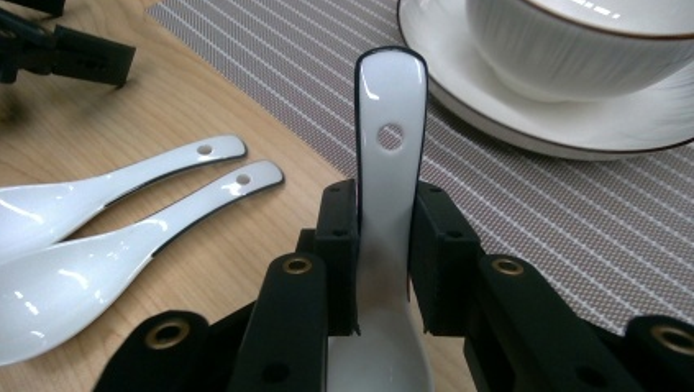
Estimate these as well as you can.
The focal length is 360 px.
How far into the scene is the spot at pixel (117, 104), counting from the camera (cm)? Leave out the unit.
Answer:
20.4
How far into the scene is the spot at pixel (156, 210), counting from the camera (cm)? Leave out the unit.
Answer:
16.9
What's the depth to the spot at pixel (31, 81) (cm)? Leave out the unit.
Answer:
21.1
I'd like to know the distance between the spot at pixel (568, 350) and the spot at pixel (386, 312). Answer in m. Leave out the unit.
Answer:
0.051
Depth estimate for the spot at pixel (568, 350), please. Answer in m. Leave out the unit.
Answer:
0.051
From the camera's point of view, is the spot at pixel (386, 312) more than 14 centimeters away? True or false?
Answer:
False
